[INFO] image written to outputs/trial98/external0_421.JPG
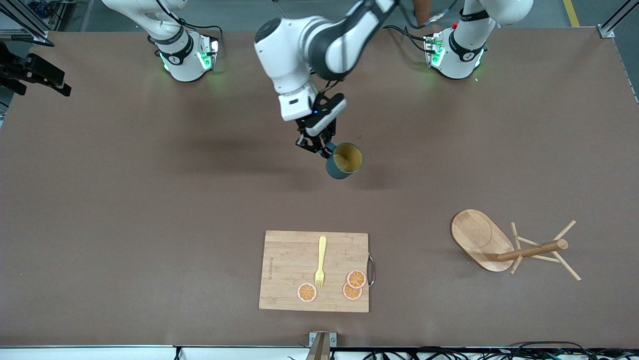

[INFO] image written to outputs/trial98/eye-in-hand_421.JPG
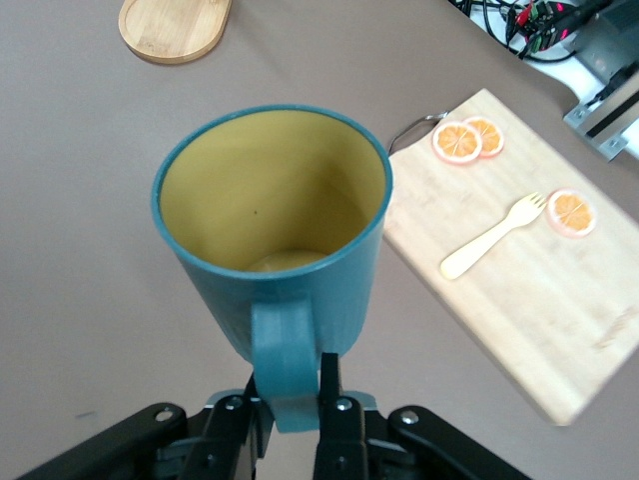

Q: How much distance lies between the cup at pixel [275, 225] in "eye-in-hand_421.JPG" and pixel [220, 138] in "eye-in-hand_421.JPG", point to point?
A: 2.3 inches
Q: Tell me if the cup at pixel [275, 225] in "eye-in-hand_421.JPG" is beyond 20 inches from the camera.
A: no
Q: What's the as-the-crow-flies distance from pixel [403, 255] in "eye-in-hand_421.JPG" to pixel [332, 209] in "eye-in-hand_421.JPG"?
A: 10.2 inches
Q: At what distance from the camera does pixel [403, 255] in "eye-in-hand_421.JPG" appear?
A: 17.1 inches
